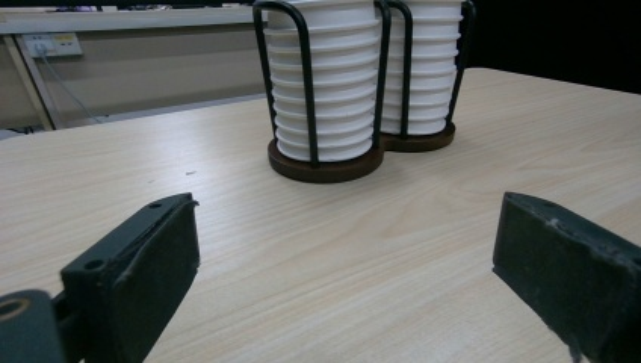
Pick the nearer of pixel column 324, row 109 and pixel column 219, row 241.
Of pixel column 324, row 109 and pixel column 219, row 241, the one in front from the camera's view is pixel column 219, row 241.
Pick the nearer of pixel column 210, row 230 and pixel column 333, row 108.
Of pixel column 210, row 230 and pixel column 333, row 108, the one in front from the camera's view is pixel column 210, row 230.
Pick the nearer of pixel column 135, row 148 and pixel column 470, row 235.
Of pixel column 135, row 148 and pixel column 470, row 235, the one in front from the camera's view is pixel column 470, row 235.
Pixel column 505, row 62 — depth?
Pixel column 505, row 62 appears at a camera distance of 1212mm.
